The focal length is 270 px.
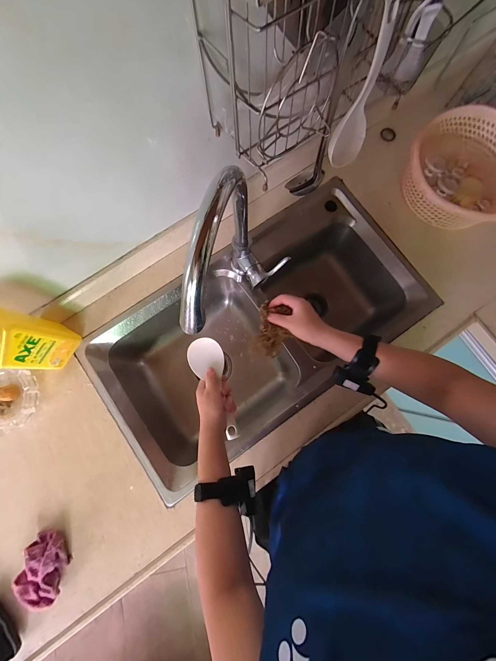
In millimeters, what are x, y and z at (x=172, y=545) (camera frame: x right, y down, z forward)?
(-147, 416, 516)

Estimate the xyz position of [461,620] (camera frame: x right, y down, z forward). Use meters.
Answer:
(0.125, 0.169, 0.156)

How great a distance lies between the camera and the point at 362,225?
0.647 m

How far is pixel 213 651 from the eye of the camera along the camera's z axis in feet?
0.921

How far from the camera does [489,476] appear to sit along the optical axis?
0.188 meters

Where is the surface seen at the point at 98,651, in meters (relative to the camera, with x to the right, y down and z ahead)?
(-0.658, 1.411, 1.172)

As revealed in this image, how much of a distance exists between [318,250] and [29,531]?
0.902 m

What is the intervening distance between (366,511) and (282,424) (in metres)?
0.342

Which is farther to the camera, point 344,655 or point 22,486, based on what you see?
point 22,486

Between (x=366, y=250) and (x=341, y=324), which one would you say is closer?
(x=366, y=250)

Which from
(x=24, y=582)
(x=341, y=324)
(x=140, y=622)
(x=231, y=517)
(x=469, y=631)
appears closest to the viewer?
(x=469, y=631)

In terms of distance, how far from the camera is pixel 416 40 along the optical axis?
1.127 feet

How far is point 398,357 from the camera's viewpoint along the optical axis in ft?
1.343

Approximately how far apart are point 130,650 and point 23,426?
4.556 feet

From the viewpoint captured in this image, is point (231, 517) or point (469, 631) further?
point (231, 517)

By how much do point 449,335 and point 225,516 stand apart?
0.583m

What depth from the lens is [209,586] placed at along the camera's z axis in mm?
316

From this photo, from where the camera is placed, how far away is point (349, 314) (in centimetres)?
79.3

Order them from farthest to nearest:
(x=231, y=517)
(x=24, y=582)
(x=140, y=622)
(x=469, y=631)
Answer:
(x=140, y=622), (x=24, y=582), (x=231, y=517), (x=469, y=631)

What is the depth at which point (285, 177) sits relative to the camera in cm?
63.5

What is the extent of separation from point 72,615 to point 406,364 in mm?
749

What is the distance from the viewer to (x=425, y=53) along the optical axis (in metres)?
0.371

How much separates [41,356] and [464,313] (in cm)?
89.2
